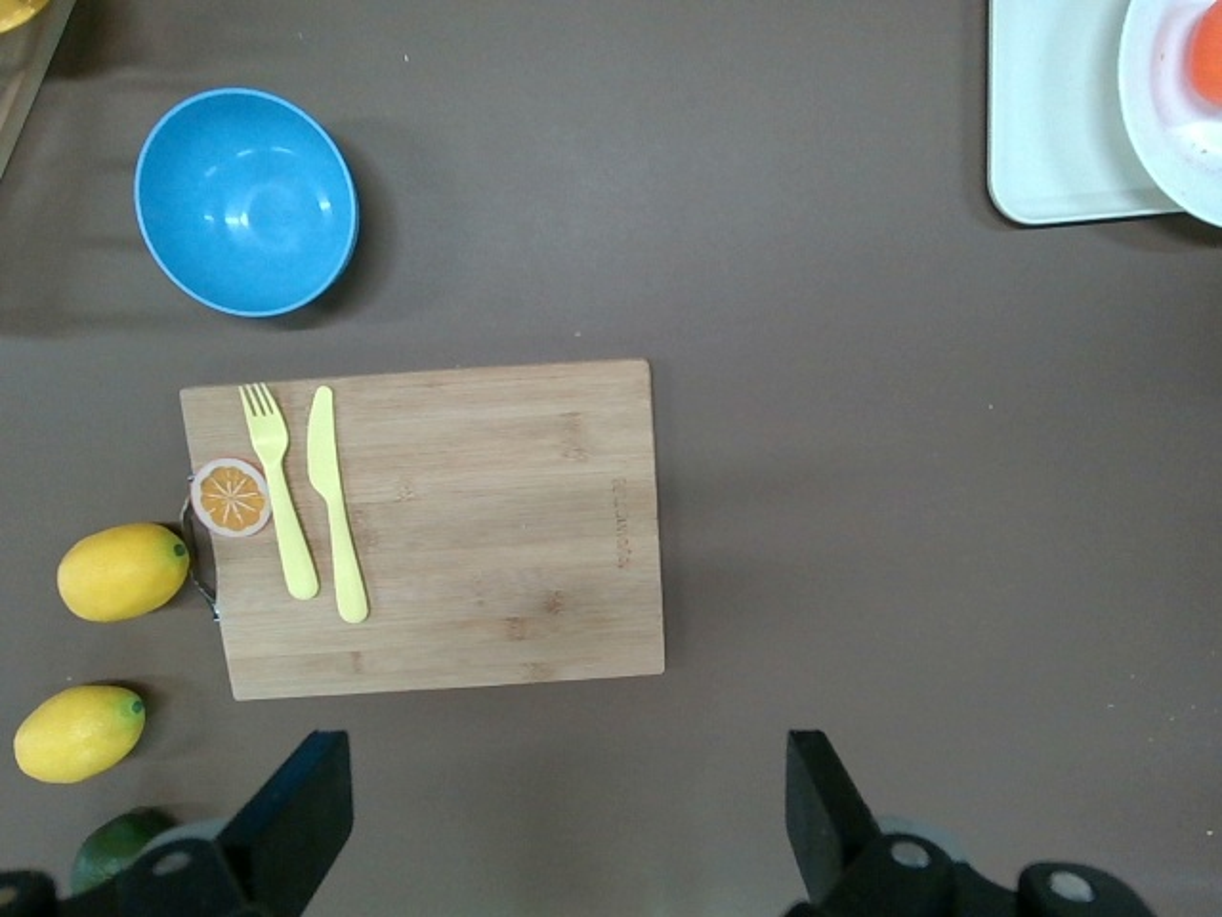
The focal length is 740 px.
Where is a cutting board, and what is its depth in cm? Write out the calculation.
Position in the image: (440, 526)
Edges: (192, 544), (657, 517)
Size in pixels = √((657 − 192)² + (544 − 517)²) = 466 px
Actual size ≈ 34.5 cm
Distance from the camera = focal length × actual size ÷ size in pixels = 740 × 34.5 ÷ 466 = 54.8 cm
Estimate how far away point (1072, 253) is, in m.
0.525
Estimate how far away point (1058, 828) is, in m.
0.613
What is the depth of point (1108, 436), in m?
0.550
